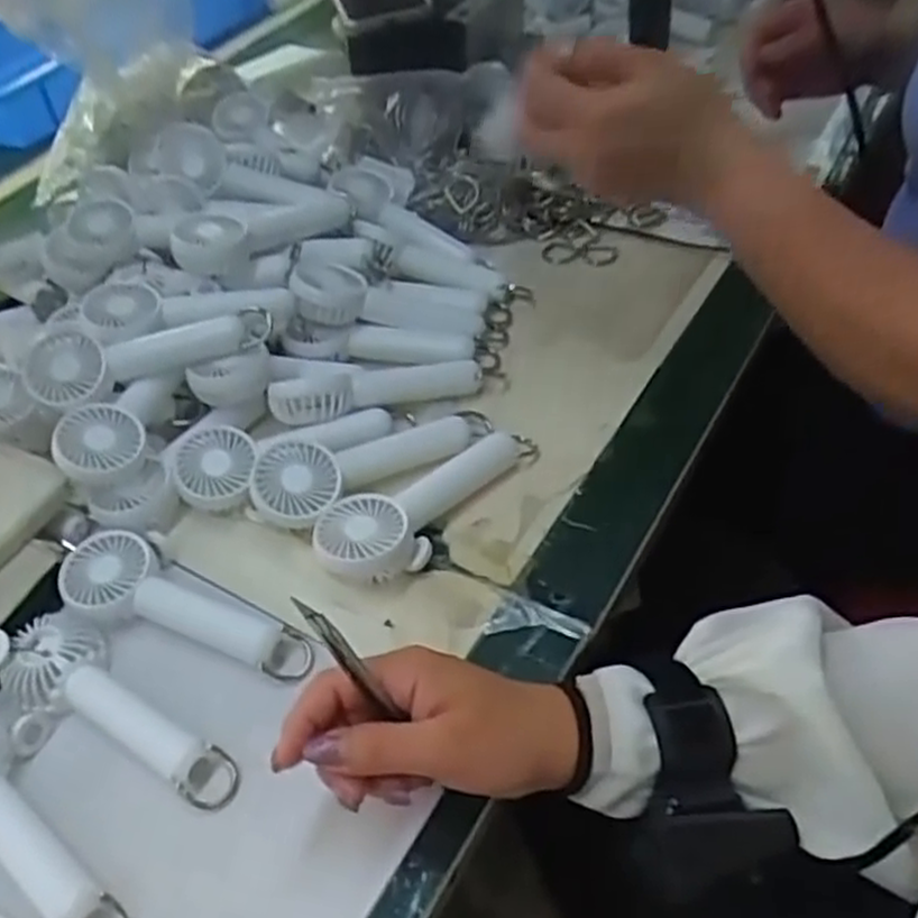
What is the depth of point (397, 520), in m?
0.505
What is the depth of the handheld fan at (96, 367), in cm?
57.7
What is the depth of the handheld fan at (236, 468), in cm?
55.4
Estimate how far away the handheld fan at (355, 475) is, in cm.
54.1
